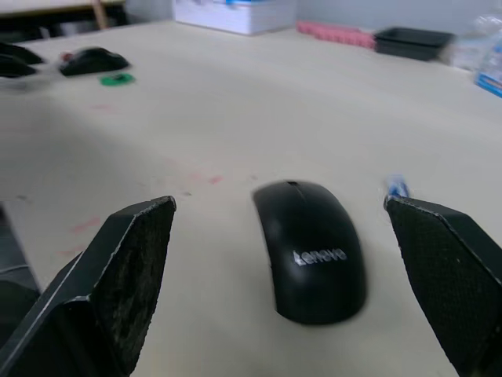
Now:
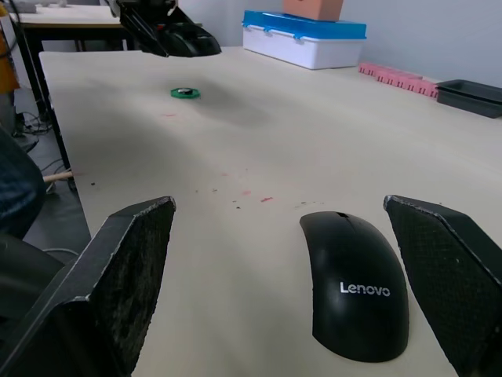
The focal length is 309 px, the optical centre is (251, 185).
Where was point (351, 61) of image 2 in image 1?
[287, 21]
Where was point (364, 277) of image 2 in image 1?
[317, 242]
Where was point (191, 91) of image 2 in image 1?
[123, 77]
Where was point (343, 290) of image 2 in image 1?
[299, 259]
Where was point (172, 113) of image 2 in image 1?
[104, 103]
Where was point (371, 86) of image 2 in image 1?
[310, 44]
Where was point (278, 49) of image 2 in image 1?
[212, 18]
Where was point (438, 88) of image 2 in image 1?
[376, 39]
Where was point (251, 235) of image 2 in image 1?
[203, 220]
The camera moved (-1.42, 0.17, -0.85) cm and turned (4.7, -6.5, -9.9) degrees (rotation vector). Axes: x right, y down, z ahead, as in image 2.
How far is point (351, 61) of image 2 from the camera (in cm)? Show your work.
Same point in image 1: (287, 21)
Lens distortion: small
Corrected for the turn = (287, 21) rotated by (-4.7, 6.5, 9.9) degrees = (346, 60)
Shift in x = 346 − 351 = -5 px, too small to triangulate
Depth ≈ 78.2 cm
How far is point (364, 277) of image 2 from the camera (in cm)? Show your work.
Same point in image 1: (317, 242)
Lens distortion: small
Corrected for the turn = (317, 242) rotated by (-4.7, 6.5, 9.9) degrees = (343, 285)
Shift in x = 343 − 364 = -21 px
Pixels from centre = 343 − 251 = 92 px
Depth = (focal length × move right − pixels from centre × move ahead) / shift = (309 × (-1.42) − 92 × (-0.85)) / (-21) = (-438.78 − (-78.2)) / (-21) = -360.58 / (-21) = 17.2 cm
